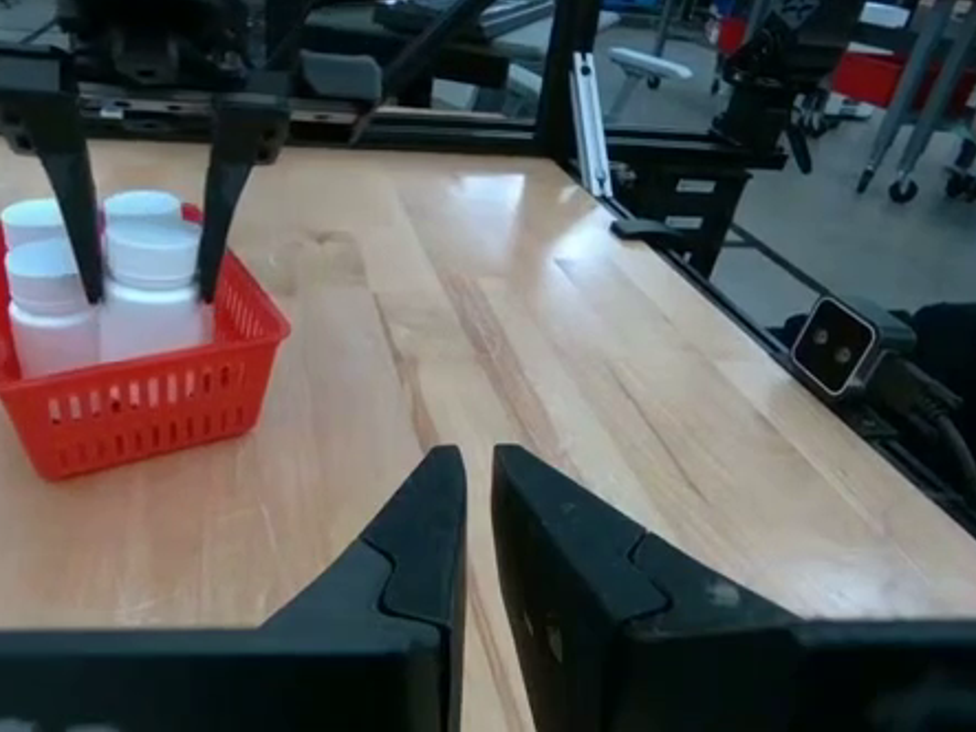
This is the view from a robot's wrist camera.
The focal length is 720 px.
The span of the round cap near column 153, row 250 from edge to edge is 3.6 cm.
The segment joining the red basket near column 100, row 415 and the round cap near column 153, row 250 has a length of 7.0 cm.
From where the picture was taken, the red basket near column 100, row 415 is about 26.9 cm away.
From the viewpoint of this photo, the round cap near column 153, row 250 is 29.1 cm away.
